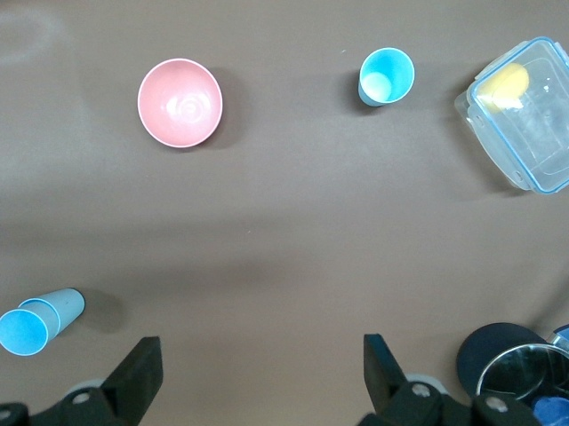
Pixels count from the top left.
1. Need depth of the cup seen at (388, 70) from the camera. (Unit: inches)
21 inches
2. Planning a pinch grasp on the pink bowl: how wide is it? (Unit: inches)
5 inches
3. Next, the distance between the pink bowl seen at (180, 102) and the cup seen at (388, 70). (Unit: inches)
13 inches
